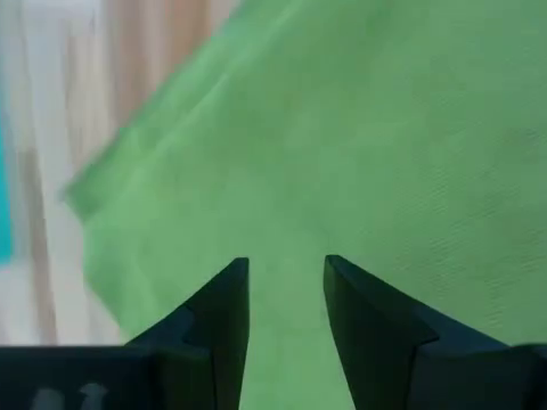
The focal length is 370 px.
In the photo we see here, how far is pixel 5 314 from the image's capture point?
327mm

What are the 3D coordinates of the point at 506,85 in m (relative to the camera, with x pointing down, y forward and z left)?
(-0.041, 0.130, -0.079)

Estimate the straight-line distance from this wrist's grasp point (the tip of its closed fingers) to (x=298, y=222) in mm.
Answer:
63

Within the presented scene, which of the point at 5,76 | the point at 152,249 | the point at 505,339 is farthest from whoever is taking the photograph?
the point at 5,76

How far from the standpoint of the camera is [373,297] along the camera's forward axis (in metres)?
0.078

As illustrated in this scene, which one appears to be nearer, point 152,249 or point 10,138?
point 152,249

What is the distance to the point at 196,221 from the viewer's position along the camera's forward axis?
7.91 inches

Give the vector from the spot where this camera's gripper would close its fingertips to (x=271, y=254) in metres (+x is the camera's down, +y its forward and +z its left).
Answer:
(0.004, 0.069, 0.004)

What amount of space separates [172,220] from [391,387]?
0.166 metres

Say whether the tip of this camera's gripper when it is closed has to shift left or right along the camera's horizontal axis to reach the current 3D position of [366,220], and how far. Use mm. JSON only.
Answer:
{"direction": "right", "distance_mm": 35}

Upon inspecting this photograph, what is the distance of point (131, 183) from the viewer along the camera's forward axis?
227mm

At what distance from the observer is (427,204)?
144 millimetres

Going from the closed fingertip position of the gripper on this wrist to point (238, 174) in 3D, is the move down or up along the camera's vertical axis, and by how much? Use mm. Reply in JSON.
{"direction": "up", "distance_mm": 35}

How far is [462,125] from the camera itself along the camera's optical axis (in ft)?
0.450

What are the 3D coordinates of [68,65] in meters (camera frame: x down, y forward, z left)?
(-0.100, 0.254, 0.147)

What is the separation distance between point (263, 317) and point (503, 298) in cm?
10.1

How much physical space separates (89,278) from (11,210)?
11.2 centimetres

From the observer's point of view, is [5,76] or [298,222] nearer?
[298,222]

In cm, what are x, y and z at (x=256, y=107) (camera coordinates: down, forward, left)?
(-4.7, 17.7, 0.8)

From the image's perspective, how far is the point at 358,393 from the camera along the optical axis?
0.083m

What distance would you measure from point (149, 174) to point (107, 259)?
0.072m

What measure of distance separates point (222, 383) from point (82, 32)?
0.865ft

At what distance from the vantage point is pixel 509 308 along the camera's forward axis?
0.134 meters

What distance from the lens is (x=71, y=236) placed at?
0.872ft

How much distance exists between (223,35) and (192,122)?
0.155ft

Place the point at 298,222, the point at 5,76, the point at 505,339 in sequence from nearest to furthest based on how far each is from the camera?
the point at 505,339 → the point at 298,222 → the point at 5,76

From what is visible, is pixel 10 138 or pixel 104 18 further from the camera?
pixel 10 138
